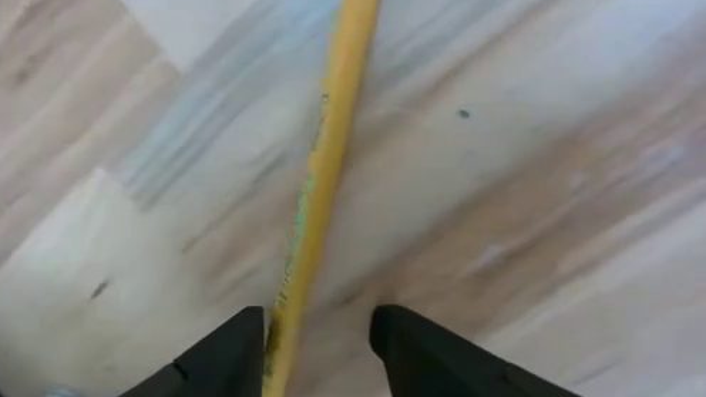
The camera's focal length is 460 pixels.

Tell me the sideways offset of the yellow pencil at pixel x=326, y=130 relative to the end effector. left: 3 mm
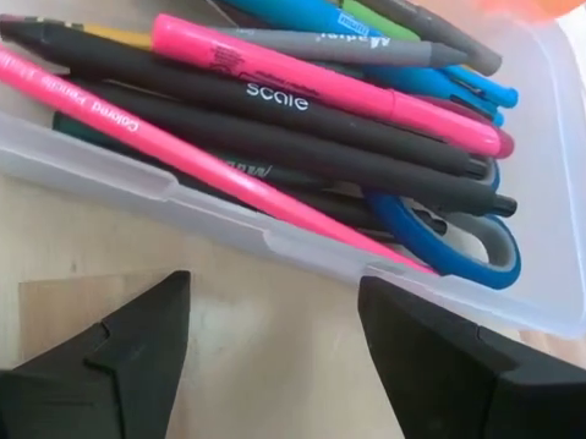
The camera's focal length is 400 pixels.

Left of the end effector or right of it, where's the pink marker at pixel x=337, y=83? right
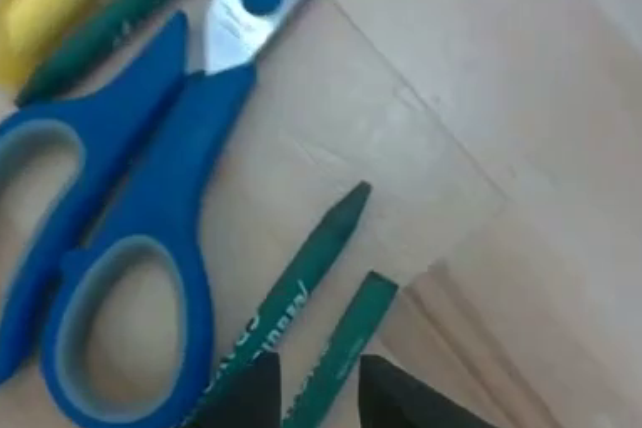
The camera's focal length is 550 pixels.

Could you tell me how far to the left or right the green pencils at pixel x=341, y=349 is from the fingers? right: 6 mm
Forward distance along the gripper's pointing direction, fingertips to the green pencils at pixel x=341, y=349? about 16 mm
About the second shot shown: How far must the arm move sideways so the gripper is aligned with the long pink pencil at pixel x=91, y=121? left: 44 mm
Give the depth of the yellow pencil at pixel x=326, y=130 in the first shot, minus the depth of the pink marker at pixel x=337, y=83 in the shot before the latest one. -20 mm
